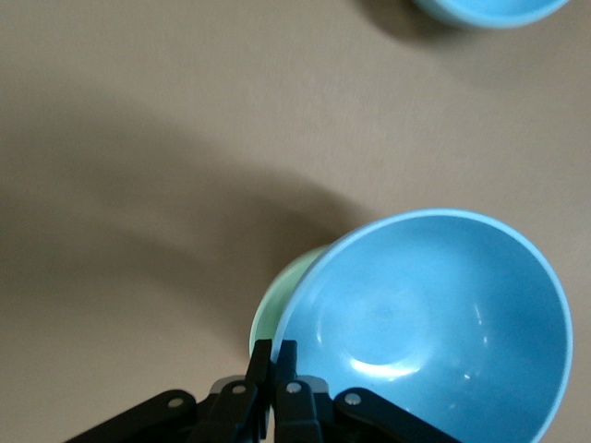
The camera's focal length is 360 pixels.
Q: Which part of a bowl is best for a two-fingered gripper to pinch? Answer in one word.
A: Rim
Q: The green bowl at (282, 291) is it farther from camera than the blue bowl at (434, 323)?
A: yes
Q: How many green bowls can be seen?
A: Just one
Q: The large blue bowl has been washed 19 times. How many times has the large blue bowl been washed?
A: 19 times
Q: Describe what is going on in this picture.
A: A black gripper is at the rim of a tilted blue bowl, with a pale green bowl partly hidden behind it. Part of another blue item shows at the top edge. Everything is over a plain beige surface with soft shadows.
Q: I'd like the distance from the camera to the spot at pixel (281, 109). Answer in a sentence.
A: I'd estimate 24.7 cm.
